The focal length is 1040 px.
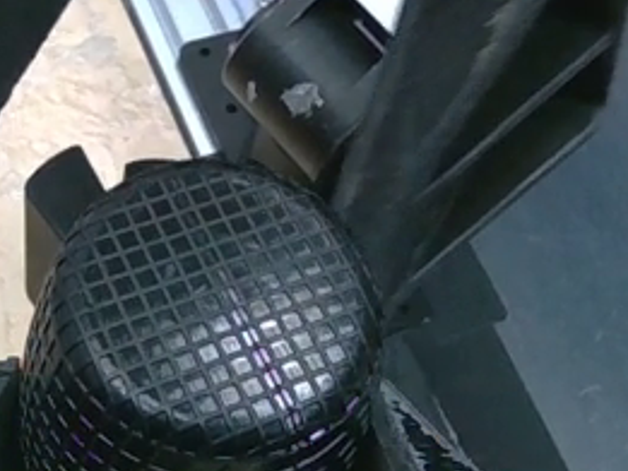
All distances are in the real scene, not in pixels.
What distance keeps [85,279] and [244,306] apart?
1.7 centimetres

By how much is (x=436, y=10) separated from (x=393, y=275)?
0.042 m

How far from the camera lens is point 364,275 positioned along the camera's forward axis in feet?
0.375

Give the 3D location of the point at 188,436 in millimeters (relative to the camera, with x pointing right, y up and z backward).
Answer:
(-12, -20, -102)

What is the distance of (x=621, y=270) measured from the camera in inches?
23.73

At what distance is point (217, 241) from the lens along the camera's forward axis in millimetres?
111

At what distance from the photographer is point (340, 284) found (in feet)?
0.365

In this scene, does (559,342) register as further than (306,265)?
Yes

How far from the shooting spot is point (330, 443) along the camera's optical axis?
11.0cm

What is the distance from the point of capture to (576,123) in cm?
18.8

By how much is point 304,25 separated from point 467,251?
7.34 inches

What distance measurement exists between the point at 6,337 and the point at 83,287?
16.44 inches

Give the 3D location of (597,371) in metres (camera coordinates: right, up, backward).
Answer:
(0.152, -0.073, -0.570)

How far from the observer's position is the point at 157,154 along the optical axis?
56.8 centimetres

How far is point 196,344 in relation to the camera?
0.104 meters

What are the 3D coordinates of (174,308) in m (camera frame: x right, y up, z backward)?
(-0.015, -0.008, -0.106)

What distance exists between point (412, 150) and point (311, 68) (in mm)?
308

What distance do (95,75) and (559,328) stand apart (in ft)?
0.965

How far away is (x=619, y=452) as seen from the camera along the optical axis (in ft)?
1.812
